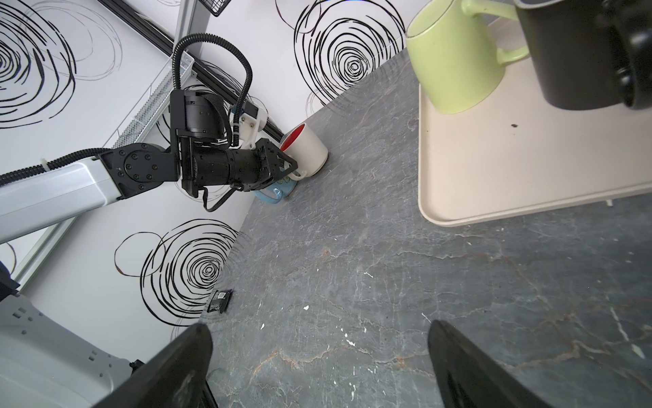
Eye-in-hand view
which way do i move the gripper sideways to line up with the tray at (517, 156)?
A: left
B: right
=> B
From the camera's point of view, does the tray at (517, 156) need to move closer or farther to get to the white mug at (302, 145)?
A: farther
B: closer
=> A
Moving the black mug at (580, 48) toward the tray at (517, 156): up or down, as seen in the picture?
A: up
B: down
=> B
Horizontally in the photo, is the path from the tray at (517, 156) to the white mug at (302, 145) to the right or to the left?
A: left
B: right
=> A
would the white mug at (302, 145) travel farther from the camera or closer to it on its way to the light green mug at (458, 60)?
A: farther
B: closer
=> B
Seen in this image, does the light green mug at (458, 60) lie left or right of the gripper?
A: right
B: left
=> A
